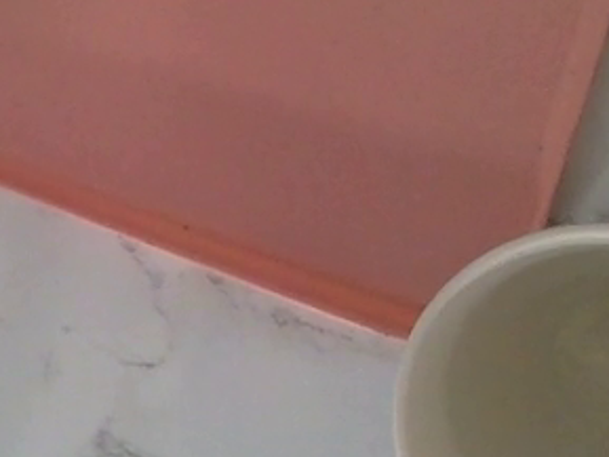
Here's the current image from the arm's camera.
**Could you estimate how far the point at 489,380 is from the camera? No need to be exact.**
9 inches.

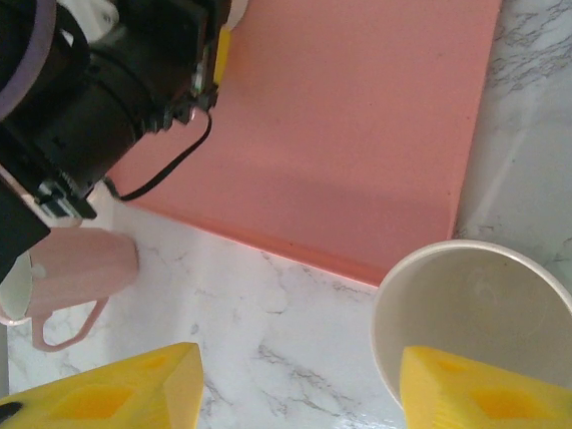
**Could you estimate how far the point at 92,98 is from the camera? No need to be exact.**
8 inches.

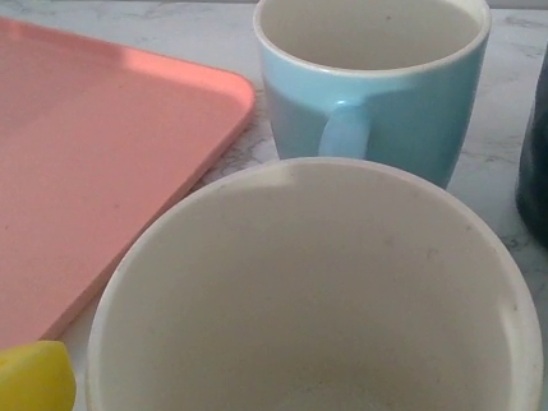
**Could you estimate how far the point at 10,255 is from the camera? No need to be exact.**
10 inches.

